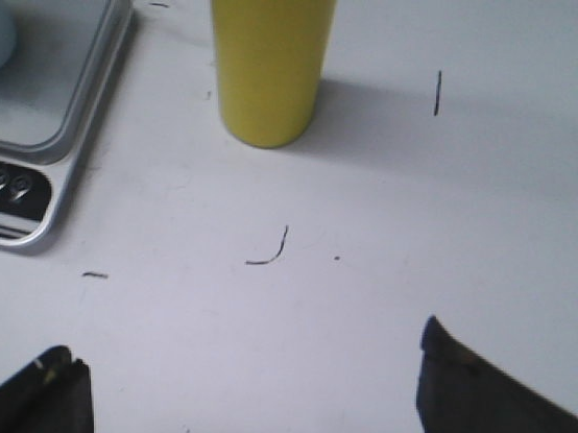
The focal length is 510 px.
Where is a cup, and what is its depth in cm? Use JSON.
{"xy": [270, 42], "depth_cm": 25.3}
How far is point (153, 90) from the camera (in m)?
0.362
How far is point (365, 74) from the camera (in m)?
0.371
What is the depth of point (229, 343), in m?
0.303
